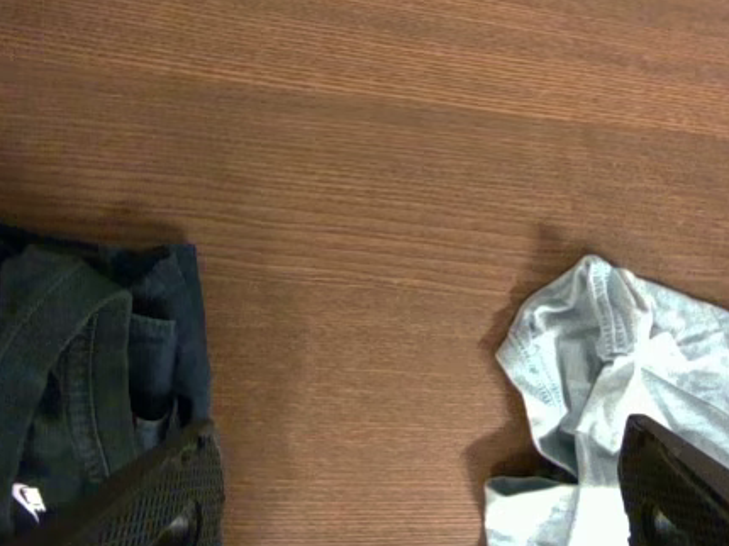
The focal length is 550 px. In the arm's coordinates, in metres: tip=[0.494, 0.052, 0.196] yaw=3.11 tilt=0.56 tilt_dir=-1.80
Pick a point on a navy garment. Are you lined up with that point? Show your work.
Navy garment: pixel (44, 360)
Where the gripper would land: (377, 348)
Error right in the picture ≈ -0.128 m
Error up in the picture ≈ 0.002 m
Picture right, in the arm's axes = (cos(yaw), sin(yaw)) = (cos(3.11), sin(3.11)) = (-1.000, 0.032)
Picture up, in the arm's axes = (-sin(yaw), cos(yaw)) = (-0.032, -1.000)
Move = error right * picture right + error up * picture up = -0.128 * (-1.000, 0.032) + 0.002 * (-0.032, -1.000) = (0.128, -0.006) m
Goal = tip + move = (0.494, 0.052) + (0.128, -0.006) = (0.622, 0.046) m
Length of the move = sqrt(0.128^2 + (-0.006)^2) = 0.128 m
Lined up (within 0.02 m)? 0.128 >= 0.02, so no
